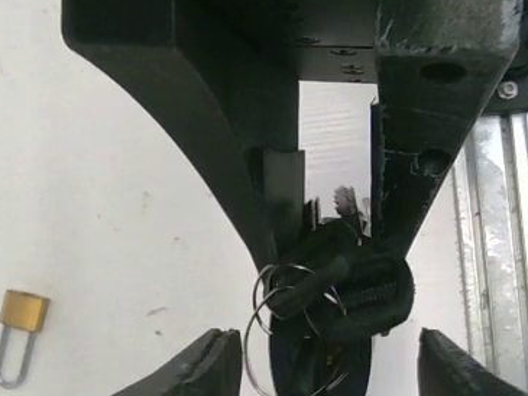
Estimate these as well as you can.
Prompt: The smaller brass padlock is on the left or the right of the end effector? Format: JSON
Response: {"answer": "left"}

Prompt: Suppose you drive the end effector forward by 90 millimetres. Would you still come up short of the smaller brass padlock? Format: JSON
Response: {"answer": true}

